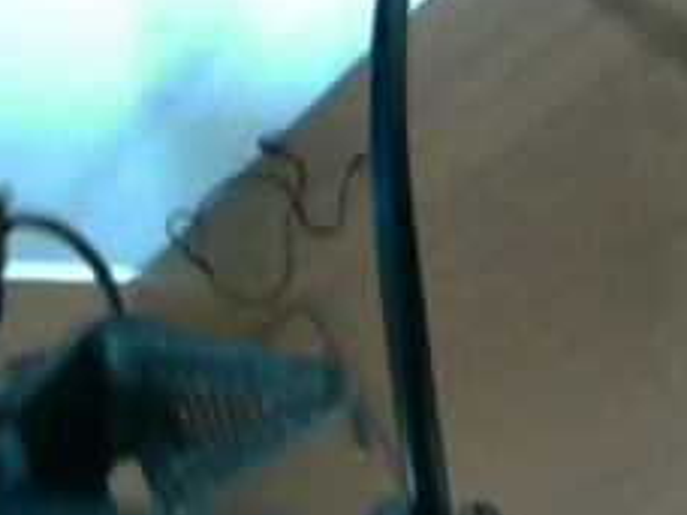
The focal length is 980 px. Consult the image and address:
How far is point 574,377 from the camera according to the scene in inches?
23.06

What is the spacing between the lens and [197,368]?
0.31 m

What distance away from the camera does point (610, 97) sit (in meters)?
0.57

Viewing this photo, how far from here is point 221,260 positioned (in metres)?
1.02

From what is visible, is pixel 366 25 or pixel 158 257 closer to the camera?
pixel 366 25

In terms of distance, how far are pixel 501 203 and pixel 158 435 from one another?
1.265 feet

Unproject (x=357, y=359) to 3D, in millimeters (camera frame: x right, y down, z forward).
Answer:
(13, 80, 790)

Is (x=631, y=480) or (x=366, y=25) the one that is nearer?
(x=631, y=480)

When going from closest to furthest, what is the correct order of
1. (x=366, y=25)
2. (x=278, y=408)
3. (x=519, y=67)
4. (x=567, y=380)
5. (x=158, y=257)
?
(x=278, y=408)
(x=567, y=380)
(x=519, y=67)
(x=366, y=25)
(x=158, y=257)

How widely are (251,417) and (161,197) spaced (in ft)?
2.43

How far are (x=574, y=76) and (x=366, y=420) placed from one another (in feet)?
1.06

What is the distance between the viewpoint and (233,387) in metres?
0.31

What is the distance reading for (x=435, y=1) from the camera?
731mm

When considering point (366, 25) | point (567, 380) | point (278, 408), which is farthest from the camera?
point (366, 25)

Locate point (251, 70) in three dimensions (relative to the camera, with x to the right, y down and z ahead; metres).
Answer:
(-0.075, -0.157, 0.822)

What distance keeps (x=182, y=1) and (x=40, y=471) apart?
51.3cm

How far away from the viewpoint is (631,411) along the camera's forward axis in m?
0.55

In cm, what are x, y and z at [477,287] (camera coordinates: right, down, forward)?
(9.3, 2.0, 66.9)

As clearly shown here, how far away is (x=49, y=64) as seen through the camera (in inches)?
30.65

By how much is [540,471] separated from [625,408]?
8.2 centimetres

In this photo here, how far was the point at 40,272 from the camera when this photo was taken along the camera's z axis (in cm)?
117.8

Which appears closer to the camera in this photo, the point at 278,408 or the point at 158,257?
the point at 278,408

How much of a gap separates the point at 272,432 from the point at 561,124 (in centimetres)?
36.0
